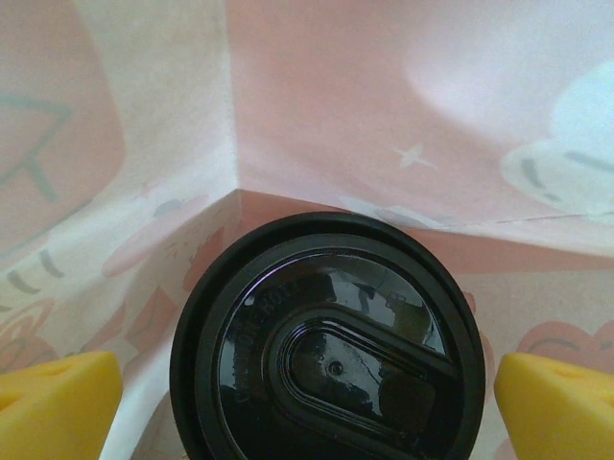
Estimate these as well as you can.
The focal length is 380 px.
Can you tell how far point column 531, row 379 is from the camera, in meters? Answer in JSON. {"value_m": 0.080}
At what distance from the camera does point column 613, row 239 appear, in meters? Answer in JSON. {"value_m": 0.239}
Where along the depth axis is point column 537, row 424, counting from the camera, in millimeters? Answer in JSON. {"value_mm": 78}
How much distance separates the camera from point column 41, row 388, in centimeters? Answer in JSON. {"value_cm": 7.0}
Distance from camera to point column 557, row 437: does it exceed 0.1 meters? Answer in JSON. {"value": false}
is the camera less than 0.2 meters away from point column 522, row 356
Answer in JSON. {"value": true}
